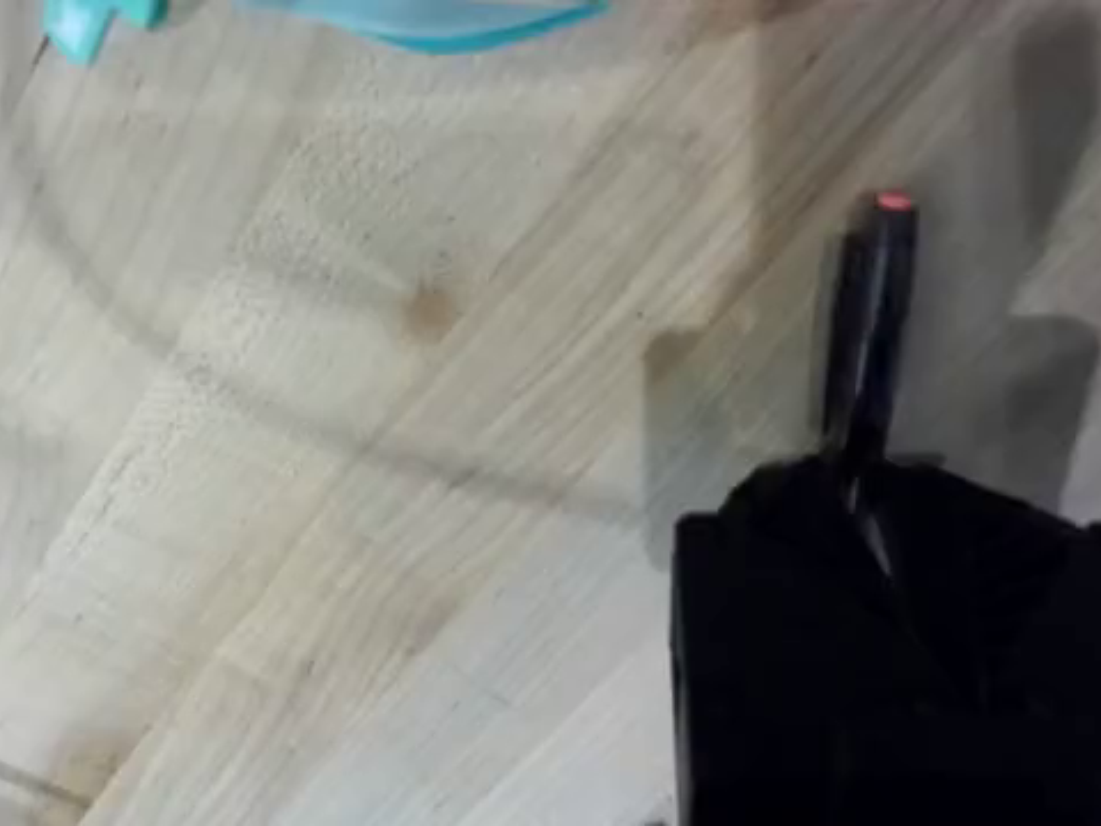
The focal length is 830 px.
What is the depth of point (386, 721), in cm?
24.0
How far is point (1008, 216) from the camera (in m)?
0.18
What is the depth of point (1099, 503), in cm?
21.4
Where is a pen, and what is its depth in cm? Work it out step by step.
Location: (865, 310)
Edges: (842, 479), (888, 192)
Apparent span = sqrt((888 - 842)^2 + (479 - 192)^2) = 291 px
True span ≈ 6.4 cm
Depth = focal length * true span / apparent span = 830 * 6.4 / 291 = 18.3 cm
